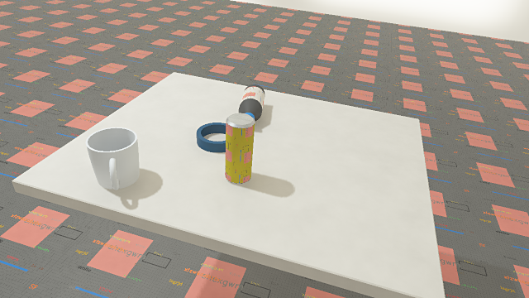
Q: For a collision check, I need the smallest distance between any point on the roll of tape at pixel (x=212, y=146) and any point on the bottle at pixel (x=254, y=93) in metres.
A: 0.031
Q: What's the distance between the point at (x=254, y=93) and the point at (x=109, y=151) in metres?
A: 0.428
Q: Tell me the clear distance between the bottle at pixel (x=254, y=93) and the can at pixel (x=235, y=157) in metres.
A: 0.162
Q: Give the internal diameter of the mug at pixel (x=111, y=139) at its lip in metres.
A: 0.081
